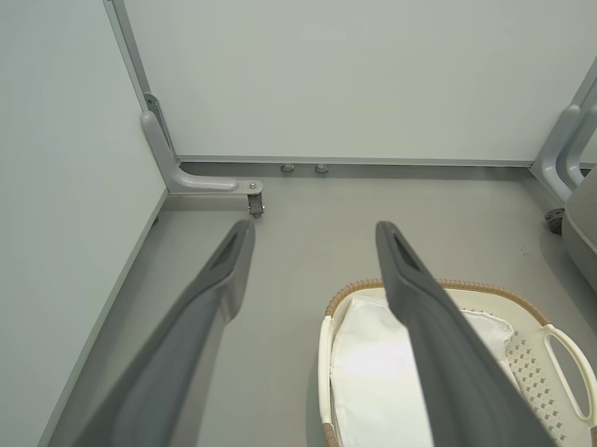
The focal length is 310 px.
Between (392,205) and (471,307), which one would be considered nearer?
(471,307)

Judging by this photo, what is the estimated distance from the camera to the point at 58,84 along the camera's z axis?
0.360 meters

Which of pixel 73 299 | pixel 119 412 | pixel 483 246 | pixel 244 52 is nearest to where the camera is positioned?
pixel 119 412

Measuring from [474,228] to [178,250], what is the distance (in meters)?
0.672

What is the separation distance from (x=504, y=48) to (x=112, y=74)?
0.723 meters

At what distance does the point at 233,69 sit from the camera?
614 millimetres

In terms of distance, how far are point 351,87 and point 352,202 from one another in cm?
27.0

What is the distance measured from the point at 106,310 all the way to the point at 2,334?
17.7cm

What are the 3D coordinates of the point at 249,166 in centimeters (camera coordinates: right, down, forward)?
(-14.0, -16.7, 87.1)

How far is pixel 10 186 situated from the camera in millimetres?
306

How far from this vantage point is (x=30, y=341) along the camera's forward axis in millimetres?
337

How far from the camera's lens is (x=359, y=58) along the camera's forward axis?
0.593m

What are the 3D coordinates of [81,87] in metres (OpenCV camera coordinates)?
(-0.293, -0.184, 0.400)

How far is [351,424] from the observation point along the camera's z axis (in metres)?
0.365

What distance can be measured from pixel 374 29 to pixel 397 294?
24.54 inches

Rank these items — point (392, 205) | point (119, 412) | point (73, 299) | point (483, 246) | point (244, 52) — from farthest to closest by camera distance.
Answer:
point (392, 205)
point (483, 246)
point (244, 52)
point (73, 299)
point (119, 412)

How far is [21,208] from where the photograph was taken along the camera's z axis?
0.320 meters

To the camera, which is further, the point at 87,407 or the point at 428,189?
the point at 428,189

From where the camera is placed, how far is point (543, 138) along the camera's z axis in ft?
2.342

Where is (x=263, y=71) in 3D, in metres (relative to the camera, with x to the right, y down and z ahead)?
(-0.070, -0.316, 0.616)

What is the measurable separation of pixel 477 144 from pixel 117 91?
0.779 metres

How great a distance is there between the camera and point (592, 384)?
308 millimetres

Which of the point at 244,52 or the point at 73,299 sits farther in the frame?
the point at 244,52
